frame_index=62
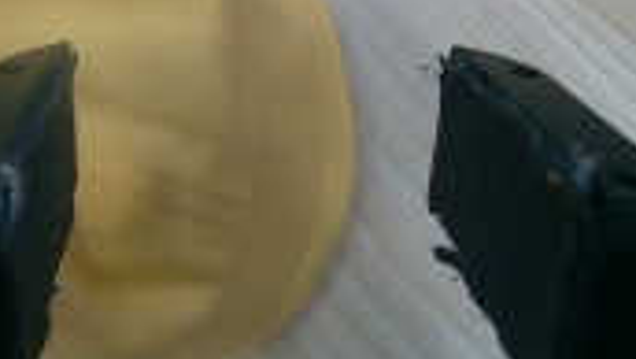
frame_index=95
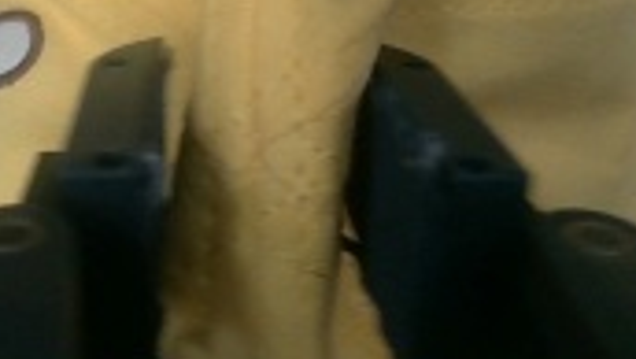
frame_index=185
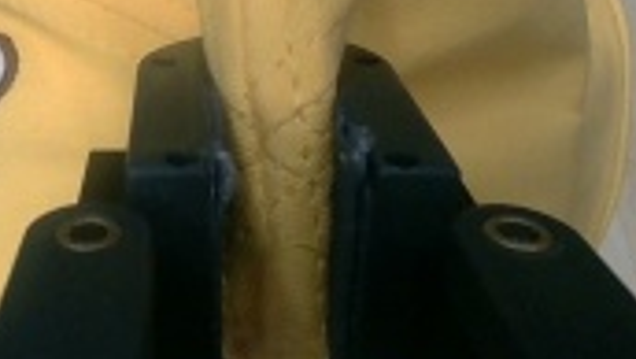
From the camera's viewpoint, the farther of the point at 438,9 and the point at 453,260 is the point at 438,9.
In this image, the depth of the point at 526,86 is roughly 16 cm.
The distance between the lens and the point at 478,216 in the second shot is 8 cm.
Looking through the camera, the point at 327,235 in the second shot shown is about 9 cm away.
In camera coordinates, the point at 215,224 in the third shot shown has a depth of 8 cm.
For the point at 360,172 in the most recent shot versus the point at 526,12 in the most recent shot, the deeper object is the point at 526,12 in the most recent shot.
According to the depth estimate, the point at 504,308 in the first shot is 9 cm from the camera.
